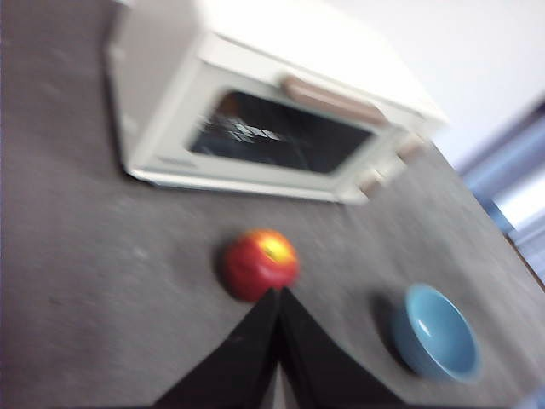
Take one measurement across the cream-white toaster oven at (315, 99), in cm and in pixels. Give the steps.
Physical span ≈ 40.8 cm
Opposite edges: (110, 80), (441, 111)
Span in pixels = √((441 - 110)² + (111 - 80)²) = 332 px
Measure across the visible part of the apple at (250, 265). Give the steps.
Physical span ≈ 7.7 cm
Opposite edges: (224, 278), (293, 247)
Span in pixels = √((293 - 224)² + (278 - 247)²) = 76 px
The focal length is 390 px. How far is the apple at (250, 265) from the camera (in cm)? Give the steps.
Depth = focal length · physical span / span in pixels = 390 · 7.7 / 76 = 39.5 cm
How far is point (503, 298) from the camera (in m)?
0.764
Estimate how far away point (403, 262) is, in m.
0.637
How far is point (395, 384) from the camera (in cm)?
46.1
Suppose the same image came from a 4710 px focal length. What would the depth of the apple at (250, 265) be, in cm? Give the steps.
Depth = focal length · physical span / span in pixels = 4710 · 7.7 / 76 = 477.2 cm
